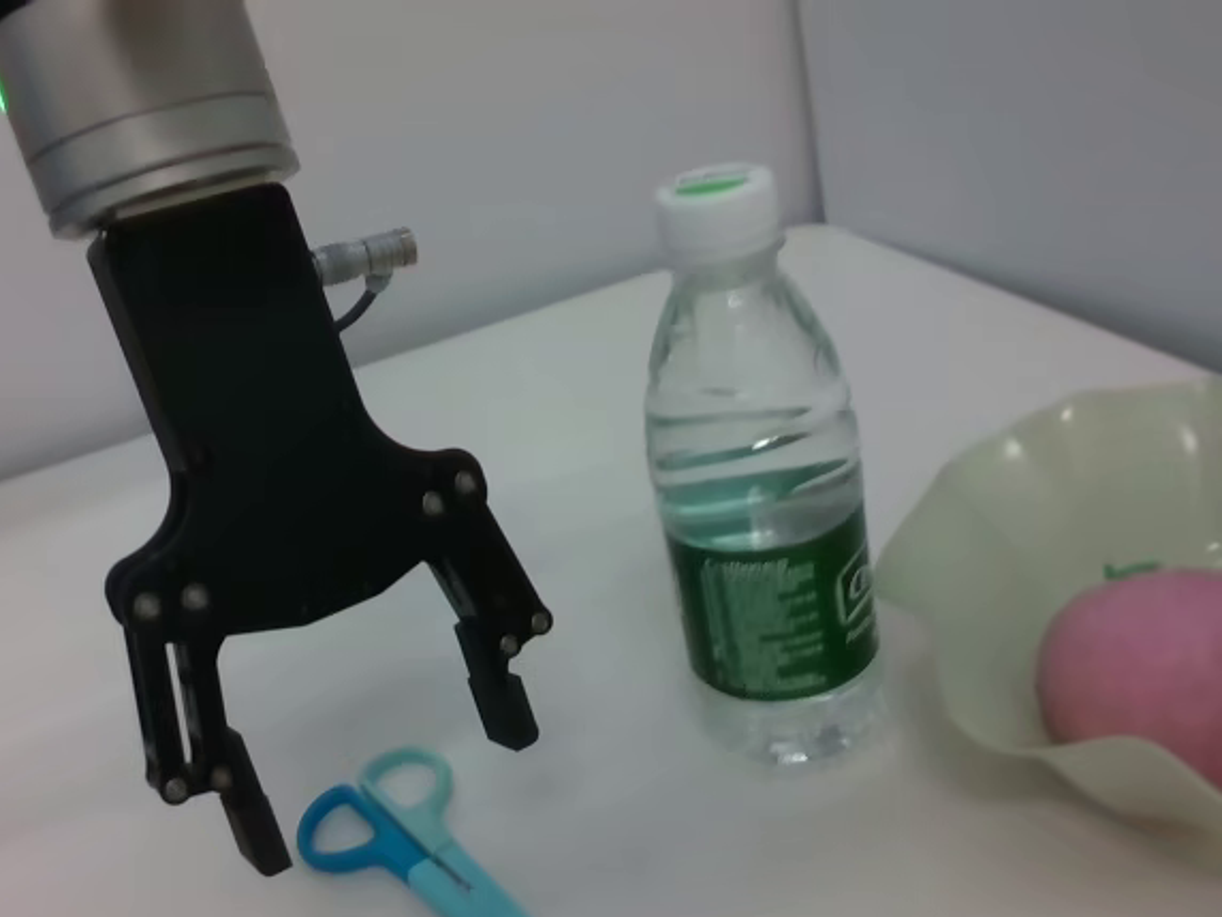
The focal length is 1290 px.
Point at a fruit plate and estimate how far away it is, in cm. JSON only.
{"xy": [1101, 486], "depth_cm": 43.1}
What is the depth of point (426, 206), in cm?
77.1
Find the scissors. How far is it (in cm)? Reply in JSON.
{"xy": [413, 845], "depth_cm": 39.1}
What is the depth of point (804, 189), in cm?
83.2
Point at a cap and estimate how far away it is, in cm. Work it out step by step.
Pixel: (716, 212)
Edge pixels: (658, 223), (776, 203)
Apparent span = sqrt((776 - 658)^2 + (223 - 203)^2) = 120 px
Real span ≈ 3.0 cm
Distance from the camera = focal length * real span / apparent span = 1290 * 3.0 / 120 = 32.2 cm
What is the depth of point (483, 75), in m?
0.75
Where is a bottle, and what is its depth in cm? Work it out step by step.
Pixel: (755, 449)
Edge pixels: (721, 165), (788, 764)
Apparent span = sqrt((788 - 721)^2 + (764 - 165)^2) = 603 px
Real span ≈ 17.7 cm
Distance from the camera = focal length * real span / apparent span = 1290 * 17.7 / 603 = 37.9 cm
